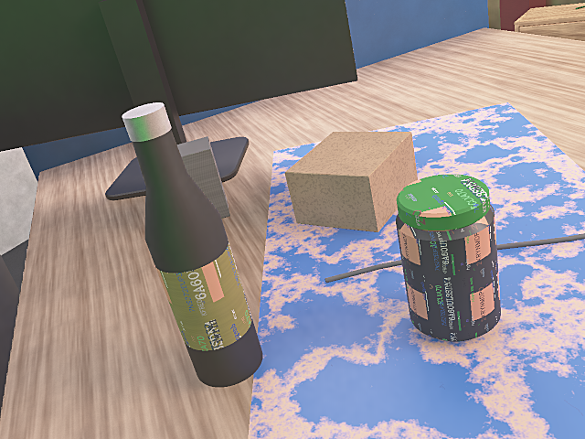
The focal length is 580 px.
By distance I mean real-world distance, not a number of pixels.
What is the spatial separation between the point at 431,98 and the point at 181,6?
1.441ft

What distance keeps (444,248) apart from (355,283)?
158 millimetres

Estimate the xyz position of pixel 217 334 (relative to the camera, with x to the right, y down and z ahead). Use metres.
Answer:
(-0.059, 0.090, 0.450)

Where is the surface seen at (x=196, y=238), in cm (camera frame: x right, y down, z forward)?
(-6.9, 1.4, 41.4)

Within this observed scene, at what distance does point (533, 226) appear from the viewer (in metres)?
0.588

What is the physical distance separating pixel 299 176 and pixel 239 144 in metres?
0.335

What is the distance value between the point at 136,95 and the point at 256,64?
0.614 feet

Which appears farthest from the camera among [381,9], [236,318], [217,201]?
[381,9]

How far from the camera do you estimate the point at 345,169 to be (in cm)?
63.5

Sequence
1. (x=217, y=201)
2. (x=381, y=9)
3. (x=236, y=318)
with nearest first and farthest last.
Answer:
1. (x=236, y=318)
2. (x=217, y=201)
3. (x=381, y=9)

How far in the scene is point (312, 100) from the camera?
113.3cm

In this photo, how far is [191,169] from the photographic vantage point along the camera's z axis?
0.719 m

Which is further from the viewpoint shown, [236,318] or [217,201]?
[217,201]

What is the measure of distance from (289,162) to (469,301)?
0.478m

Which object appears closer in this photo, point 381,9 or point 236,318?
point 236,318

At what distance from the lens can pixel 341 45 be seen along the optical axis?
830 millimetres

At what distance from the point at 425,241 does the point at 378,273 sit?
6.04 inches

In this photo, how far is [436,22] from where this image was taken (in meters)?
1.283

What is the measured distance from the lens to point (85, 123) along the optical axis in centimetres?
92.2

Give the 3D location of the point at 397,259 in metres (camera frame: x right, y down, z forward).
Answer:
(0.105, 0.040, 0.587)

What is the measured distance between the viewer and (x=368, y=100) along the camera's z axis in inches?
41.53

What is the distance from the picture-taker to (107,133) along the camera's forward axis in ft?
3.714
